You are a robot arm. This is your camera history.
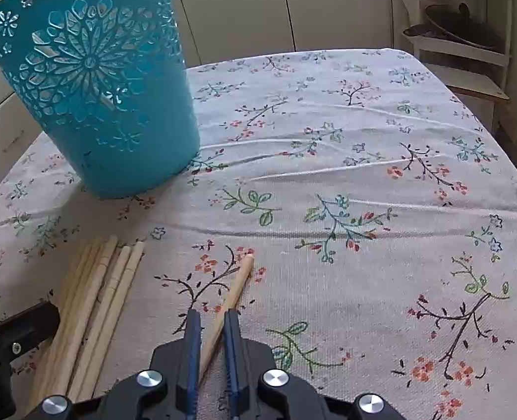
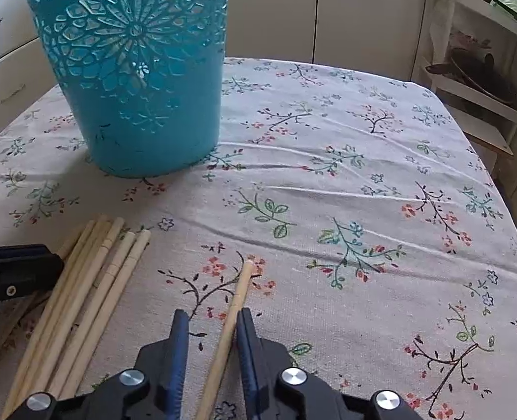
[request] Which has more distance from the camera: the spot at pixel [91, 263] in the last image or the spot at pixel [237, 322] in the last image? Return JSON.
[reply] {"result": "spot at pixel [91, 263] in the last image"}
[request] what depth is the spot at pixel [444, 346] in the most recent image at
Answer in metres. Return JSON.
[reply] {"result_m": 0.119}
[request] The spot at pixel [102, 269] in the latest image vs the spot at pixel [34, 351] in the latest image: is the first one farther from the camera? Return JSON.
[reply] {"result": true}
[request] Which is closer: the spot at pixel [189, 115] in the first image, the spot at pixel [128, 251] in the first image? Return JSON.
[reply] {"result": "spot at pixel [128, 251] in the first image"}
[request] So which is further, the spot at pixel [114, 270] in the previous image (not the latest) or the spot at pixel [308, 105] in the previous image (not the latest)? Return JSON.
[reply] {"result": "spot at pixel [308, 105] in the previous image (not the latest)"}
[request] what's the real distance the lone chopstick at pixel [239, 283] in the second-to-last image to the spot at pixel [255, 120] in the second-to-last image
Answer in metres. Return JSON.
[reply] {"result_m": 0.153}
